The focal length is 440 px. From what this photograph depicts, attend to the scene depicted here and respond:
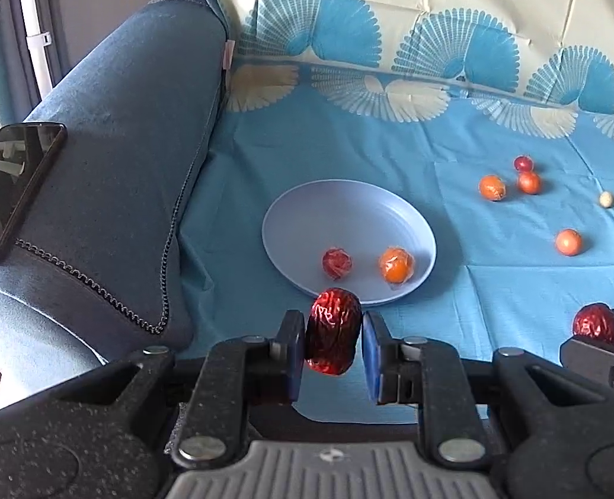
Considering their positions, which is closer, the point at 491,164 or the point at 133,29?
the point at 133,29

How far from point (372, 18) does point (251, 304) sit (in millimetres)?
584

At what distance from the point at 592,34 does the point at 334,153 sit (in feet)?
2.16

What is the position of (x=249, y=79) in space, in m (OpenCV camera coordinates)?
(-0.111, -0.314, 0.775)

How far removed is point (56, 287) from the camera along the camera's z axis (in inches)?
10.64

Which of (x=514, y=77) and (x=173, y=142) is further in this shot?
(x=514, y=77)

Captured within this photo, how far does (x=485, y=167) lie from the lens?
2.150ft

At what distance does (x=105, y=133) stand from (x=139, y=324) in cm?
18.7

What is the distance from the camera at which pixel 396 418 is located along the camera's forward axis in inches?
14.76

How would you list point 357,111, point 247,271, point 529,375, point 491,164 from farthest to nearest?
point 357,111
point 491,164
point 247,271
point 529,375

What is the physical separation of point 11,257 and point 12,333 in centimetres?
6.3

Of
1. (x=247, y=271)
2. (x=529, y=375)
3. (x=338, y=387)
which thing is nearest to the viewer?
(x=529, y=375)

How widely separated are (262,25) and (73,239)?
59.1 centimetres

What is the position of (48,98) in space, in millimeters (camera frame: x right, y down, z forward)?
(-291, -161, 410)

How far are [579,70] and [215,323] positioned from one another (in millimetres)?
896

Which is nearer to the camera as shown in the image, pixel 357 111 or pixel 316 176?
pixel 316 176

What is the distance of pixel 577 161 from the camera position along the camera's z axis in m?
0.69

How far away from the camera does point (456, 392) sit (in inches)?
3.12

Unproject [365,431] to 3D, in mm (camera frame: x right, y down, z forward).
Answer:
(49, 163, 367)

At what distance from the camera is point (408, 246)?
51.2cm

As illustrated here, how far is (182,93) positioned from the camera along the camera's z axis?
533 millimetres

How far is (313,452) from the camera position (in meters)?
0.06

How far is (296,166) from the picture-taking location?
0.62 meters
